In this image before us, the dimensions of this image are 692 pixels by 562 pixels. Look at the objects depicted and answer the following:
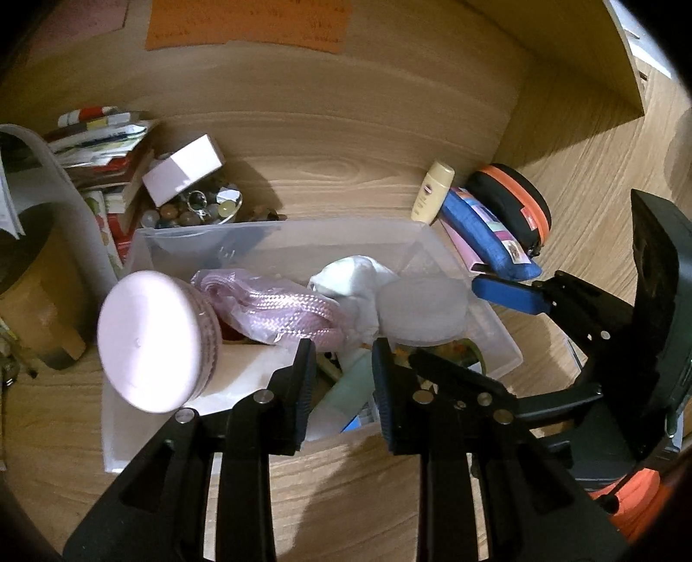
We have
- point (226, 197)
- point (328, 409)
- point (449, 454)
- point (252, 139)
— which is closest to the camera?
point (449, 454)

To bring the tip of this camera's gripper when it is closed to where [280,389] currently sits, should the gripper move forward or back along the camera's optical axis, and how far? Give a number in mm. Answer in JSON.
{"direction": "back", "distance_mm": 43}

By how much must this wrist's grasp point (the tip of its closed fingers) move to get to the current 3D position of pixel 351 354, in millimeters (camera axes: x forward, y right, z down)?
(42, 4, 15)

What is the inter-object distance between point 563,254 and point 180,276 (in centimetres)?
48.0

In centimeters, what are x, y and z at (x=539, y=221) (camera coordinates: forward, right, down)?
(29.1, 26.6, -8.0)

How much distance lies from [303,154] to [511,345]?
0.955 ft

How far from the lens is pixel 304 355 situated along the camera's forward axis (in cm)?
10.7

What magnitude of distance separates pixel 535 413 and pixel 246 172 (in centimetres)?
33.1

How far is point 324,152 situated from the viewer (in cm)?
29.9

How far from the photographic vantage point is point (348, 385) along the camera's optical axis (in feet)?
0.52

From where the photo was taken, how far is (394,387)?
8.5 centimetres

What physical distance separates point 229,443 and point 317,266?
0.20 metres

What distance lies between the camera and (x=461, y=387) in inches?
4.18

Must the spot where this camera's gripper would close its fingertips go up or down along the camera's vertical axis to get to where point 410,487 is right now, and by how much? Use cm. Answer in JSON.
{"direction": "down", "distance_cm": 11.5}

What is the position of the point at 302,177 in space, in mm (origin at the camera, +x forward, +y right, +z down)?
(313, -54, -129)

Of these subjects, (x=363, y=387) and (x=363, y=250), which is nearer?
(x=363, y=387)

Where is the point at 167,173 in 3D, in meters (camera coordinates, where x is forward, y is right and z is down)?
(0.177, -0.152, -0.091)

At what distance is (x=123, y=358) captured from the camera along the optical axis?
0.259 feet

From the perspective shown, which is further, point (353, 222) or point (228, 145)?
point (228, 145)

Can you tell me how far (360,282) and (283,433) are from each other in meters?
0.13

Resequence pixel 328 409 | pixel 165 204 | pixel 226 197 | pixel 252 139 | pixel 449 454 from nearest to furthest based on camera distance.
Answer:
pixel 449 454 → pixel 328 409 → pixel 165 204 → pixel 226 197 → pixel 252 139

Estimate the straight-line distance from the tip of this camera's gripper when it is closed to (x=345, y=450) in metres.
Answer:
0.09

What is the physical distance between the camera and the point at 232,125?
0.756 feet

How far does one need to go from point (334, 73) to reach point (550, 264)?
40.0 centimetres

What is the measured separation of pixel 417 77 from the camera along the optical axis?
25.2 centimetres

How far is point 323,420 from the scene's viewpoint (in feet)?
0.46

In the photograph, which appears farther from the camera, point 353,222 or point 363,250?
point 363,250
